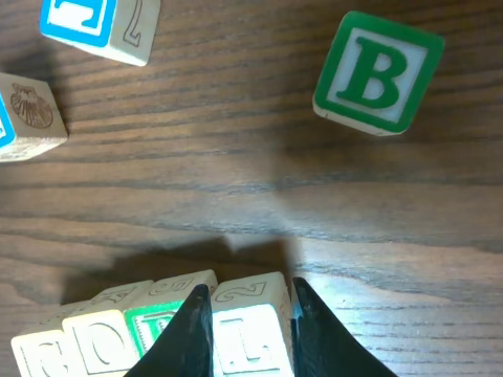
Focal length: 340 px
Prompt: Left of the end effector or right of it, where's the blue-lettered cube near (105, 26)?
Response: Left.

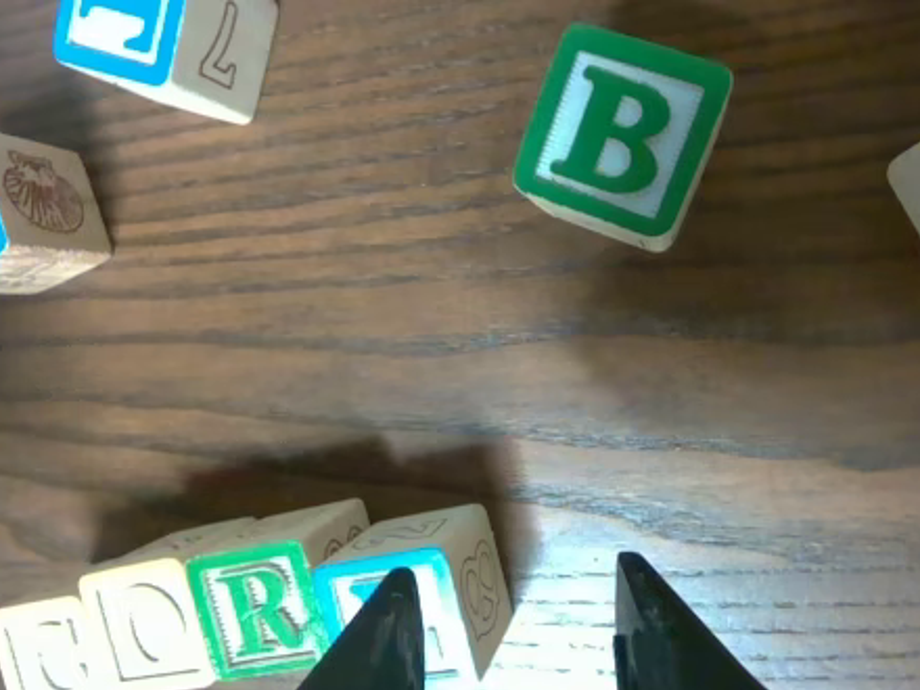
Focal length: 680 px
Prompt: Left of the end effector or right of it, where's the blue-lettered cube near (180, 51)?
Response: Left.

